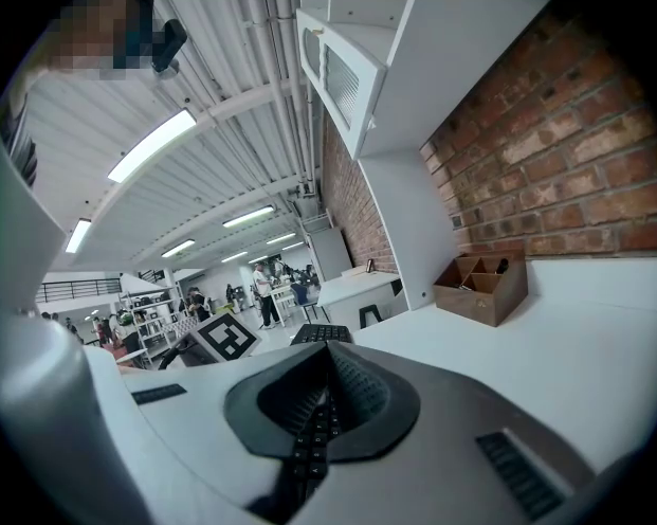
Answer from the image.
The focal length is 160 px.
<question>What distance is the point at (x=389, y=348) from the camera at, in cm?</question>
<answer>Roughly 32.7cm.</answer>
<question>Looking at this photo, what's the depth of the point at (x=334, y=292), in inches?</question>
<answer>Roughly 50.3in.</answer>
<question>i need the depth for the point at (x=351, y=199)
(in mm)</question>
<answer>Roughly 1652mm.</answer>
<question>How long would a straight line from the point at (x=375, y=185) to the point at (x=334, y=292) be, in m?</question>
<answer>Roughly 0.957m.</answer>
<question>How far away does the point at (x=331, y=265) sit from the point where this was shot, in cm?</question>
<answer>Roughly 255.5cm.</answer>
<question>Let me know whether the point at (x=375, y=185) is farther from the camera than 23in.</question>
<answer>No.</answer>
